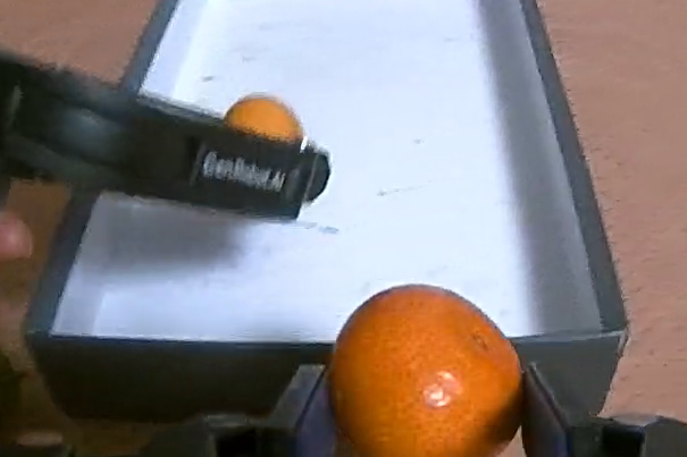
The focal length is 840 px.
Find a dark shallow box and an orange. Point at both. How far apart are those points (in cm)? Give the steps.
Dark shallow box: pixel (399, 32), depth ≈ 42.3 cm
Orange: pixel (424, 380), depth ≈ 12.4 cm
Difference across the image ≈ 10.6 cm
Depth difference = 42.3 - 12.4 = 29.9 cm
Total distance = √(difference across the image² + depth difference²) = √(10.6² + 29.9²) = 31.7 cm
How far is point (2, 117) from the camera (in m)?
0.144
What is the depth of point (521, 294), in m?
0.286
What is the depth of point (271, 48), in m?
0.412
